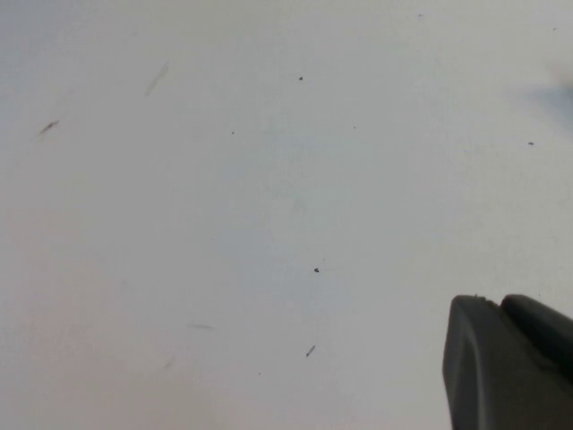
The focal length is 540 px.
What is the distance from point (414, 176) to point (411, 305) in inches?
3.83

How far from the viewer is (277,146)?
387 mm

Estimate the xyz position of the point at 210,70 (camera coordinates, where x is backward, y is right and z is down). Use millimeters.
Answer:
(-472, -63, -132)

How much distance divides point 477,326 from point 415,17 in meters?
0.439

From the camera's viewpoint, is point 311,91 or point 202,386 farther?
point 311,91

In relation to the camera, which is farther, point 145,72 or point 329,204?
point 145,72

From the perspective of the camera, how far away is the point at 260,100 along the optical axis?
16.85 inches

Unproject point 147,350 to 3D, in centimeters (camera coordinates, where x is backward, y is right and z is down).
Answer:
(-29.2, -7.3, 6.9)

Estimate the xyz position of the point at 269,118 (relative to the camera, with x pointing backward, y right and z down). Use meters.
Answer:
(-0.411, -0.011, -0.079)

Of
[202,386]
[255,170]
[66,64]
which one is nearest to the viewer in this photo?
[202,386]

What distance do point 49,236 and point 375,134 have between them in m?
0.232

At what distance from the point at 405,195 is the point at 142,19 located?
372 millimetres

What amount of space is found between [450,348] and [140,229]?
273 millimetres

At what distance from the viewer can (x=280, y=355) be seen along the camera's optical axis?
27.7 cm

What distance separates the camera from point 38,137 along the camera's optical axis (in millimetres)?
446

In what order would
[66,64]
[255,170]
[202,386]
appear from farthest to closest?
[66,64] > [255,170] > [202,386]

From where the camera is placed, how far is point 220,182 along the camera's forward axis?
372mm

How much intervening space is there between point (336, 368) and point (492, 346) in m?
0.185

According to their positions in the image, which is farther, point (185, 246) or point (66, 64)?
point (66, 64)

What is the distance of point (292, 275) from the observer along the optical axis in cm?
30.9

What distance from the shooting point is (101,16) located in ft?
1.923

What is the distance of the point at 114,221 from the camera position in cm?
36.4

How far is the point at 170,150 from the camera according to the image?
0.405 meters
